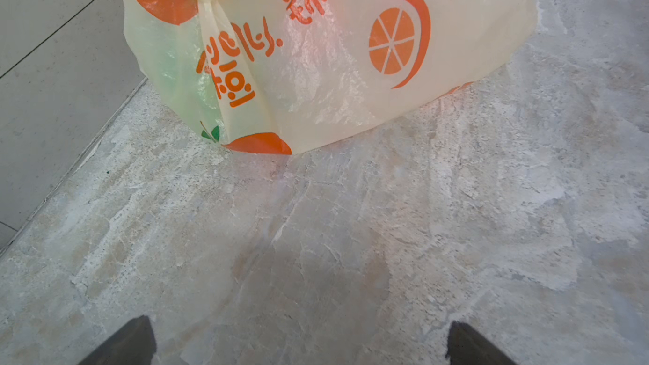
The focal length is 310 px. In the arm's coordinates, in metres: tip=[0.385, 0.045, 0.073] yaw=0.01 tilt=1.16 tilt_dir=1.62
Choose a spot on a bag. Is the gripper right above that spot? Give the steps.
Bag: pixel (322, 0)
Going straight down, the gripper lands at: (319, 356)
Error right in the picture ~ 0.012 m
Error up in the picture ~ 0.137 m
Picture right, in the arm's axes = (cos(yaw), sin(yaw)) = (cos(0.01), sin(0.01)) = (1.000, 0.010)
Picture up, in the arm's axes = (-sin(yaw), cos(yaw)) = (-0.010, 1.000)
Move = error right * picture right + error up * picture up = 0.012 * (1.000, 0.010) + 0.137 * (-0.010, 1.000) = (0.011, 0.137) m
Target = tip + move = (0.385, 0.045) + (0.011, 0.137) = (0.396, 0.182) m
Length of the move = sqrt(0.011**2 + 0.137**2) = 0.137 m
Lined up (within 0.02 m)? 0.137 >= 0.02, so no
